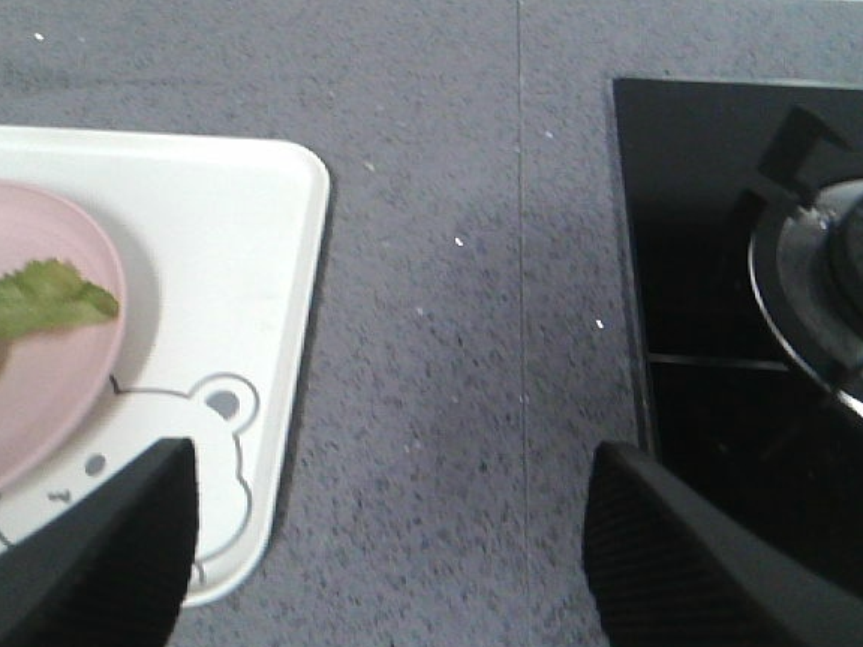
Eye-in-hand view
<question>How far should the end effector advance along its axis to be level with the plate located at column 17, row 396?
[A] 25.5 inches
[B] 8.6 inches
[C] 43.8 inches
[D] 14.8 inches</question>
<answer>B</answer>
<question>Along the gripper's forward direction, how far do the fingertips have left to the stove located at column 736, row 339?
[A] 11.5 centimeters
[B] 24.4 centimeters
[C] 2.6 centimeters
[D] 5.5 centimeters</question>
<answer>B</answer>
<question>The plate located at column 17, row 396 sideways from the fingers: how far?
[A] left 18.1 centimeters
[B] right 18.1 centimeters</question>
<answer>A</answer>
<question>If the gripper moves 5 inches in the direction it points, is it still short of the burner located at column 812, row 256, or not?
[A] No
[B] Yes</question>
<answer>B</answer>
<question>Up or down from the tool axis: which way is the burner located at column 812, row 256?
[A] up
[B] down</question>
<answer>B</answer>
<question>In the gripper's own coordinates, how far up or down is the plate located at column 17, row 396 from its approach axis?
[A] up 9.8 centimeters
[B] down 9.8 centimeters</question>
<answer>B</answer>
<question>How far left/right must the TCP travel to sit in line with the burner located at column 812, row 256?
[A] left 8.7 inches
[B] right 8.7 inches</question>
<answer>B</answer>
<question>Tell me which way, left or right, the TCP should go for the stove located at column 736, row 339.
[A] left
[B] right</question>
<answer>B</answer>
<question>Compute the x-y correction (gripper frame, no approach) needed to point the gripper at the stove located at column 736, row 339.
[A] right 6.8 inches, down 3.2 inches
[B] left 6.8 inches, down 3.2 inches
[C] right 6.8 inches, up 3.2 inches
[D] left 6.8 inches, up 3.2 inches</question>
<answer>A</answer>
